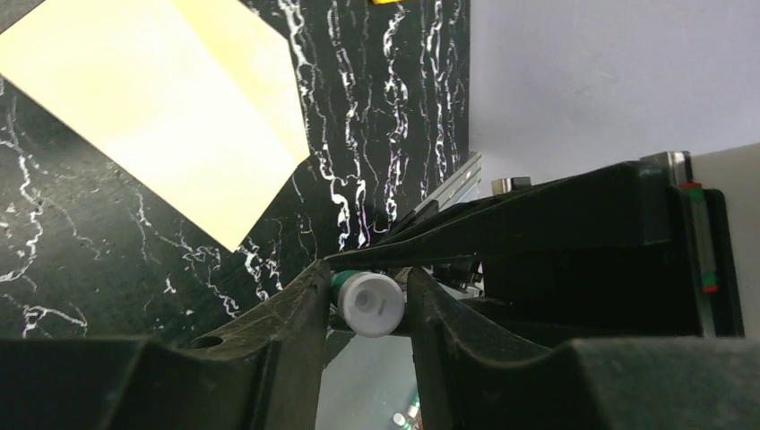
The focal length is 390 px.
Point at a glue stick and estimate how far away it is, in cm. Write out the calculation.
Location: (371, 305)
Opposite edges: (337, 304), (404, 304)
Apparent size = 404 − 337 = 67 px
Real size ≈ 2.1 cm
Distance from the camera = focal length × real size / apparent size = 390 × 2.1 / 67 = 12.2 cm
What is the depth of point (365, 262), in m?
0.156
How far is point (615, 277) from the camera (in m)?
0.121
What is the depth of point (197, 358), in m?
0.043
